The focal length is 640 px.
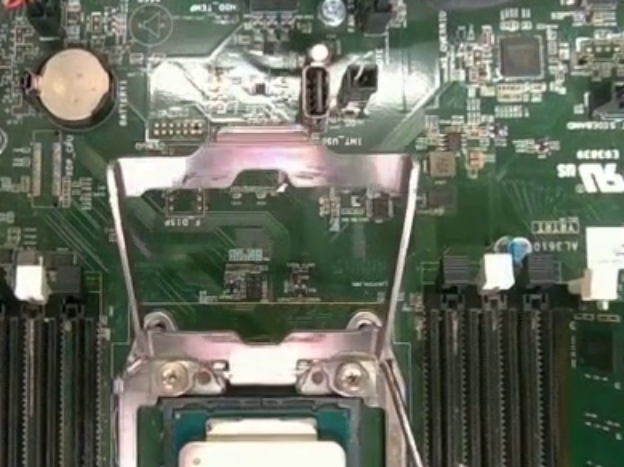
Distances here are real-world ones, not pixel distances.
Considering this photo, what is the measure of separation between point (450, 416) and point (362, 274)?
4.3 centimetres

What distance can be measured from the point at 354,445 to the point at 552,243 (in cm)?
7.6

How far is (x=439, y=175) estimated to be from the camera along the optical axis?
17.7cm

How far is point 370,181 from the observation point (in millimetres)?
176

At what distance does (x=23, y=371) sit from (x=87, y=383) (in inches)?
0.69

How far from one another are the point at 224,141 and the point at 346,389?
73 millimetres

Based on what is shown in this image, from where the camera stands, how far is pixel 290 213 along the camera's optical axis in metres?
0.174

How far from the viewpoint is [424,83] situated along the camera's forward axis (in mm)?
181

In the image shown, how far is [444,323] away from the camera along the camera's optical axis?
0.172 meters

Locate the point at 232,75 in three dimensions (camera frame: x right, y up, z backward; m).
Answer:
(-0.022, 0.044, -0.176)

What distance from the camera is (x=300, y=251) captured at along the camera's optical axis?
173 millimetres

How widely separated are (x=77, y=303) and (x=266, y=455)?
0.062 m

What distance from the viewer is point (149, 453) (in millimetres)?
162

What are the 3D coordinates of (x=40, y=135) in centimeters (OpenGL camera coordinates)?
(-7.5, 2.7, -16.9)

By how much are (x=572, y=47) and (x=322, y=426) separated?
0.406ft

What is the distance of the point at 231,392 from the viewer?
0.162 meters

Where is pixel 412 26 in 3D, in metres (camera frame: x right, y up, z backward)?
(0.027, 0.057, -0.182)

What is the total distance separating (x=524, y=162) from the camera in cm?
18.1
